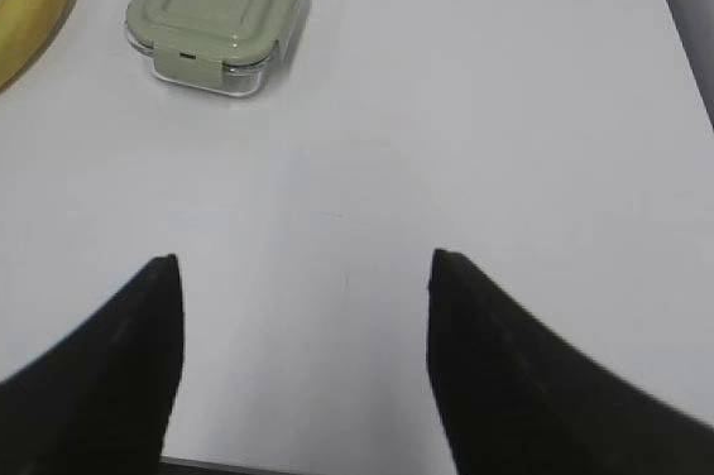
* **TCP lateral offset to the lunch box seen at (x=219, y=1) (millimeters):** left: 53
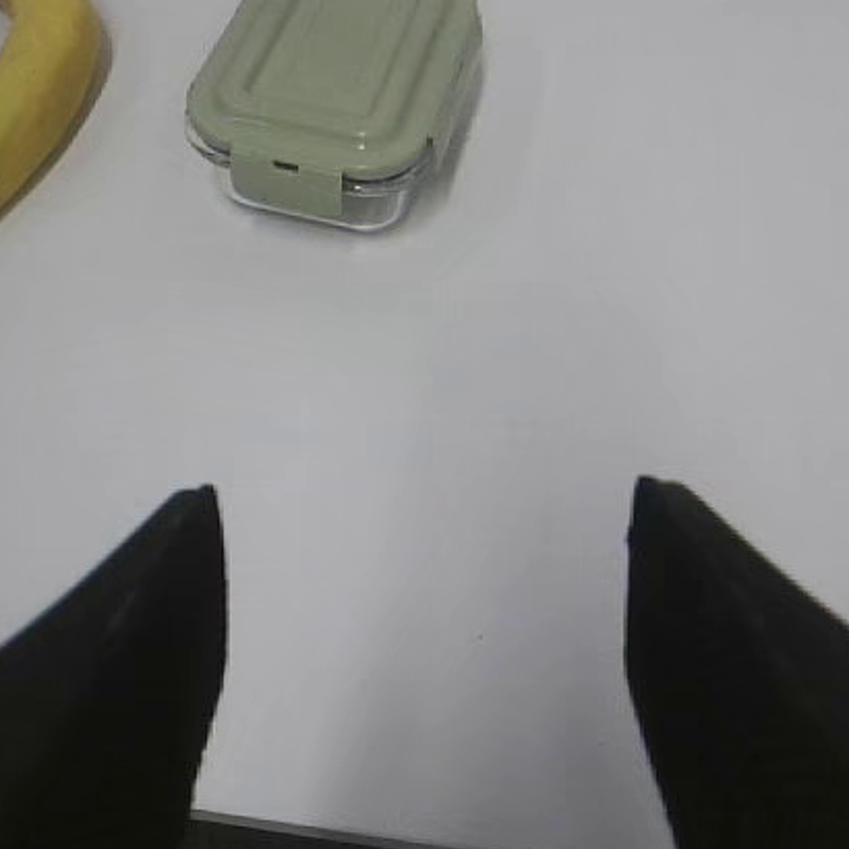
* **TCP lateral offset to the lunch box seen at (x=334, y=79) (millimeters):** left: 33
